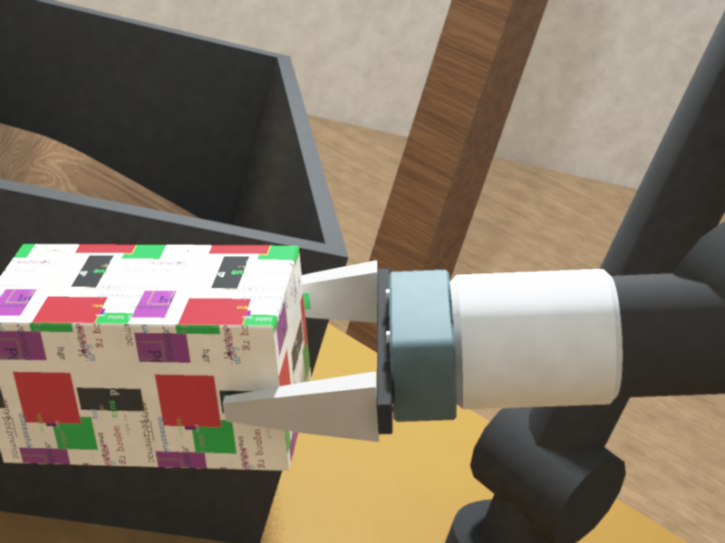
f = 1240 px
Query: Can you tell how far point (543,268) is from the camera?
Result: The distance between the lens and point (543,268) is 351.8 cm.
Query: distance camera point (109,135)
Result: In camera coordinates, point (109,135) has a depth of 108.4 cm.
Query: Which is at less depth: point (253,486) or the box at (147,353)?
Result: Of the two, point (253,486) and the box at (147,353), the one nearest the camera is the box at (147,353).
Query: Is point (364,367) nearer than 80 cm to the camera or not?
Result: nope
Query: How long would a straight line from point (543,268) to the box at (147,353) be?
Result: Going straight from point (543,268) to the box at (147,353) covers 306.7 cm.
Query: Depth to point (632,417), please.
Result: Point (632,417) has a depth from the camera of 284.5 cm.
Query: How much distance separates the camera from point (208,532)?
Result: The photo places point (208,532) at a depth of 81.3 cm.
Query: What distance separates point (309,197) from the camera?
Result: Point (309,197) has a depth from the camera of 81.8 cm.
